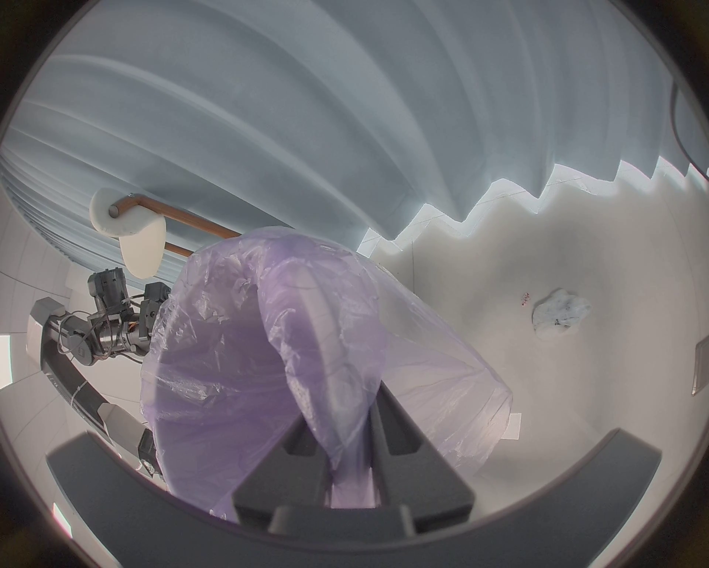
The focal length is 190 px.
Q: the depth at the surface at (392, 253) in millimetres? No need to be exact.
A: Around 610 mm.
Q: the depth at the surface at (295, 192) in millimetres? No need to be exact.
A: Around 461 mm.
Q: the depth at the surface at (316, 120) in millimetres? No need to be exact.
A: Around 295 mm.
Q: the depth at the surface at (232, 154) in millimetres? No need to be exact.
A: Around 331 mm.
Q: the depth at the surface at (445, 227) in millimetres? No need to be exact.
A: Around 518 mm.
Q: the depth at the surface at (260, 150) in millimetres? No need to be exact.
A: Around 348 mm.
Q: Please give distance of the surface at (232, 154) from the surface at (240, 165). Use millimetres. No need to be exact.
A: The distance is about 32 mm.
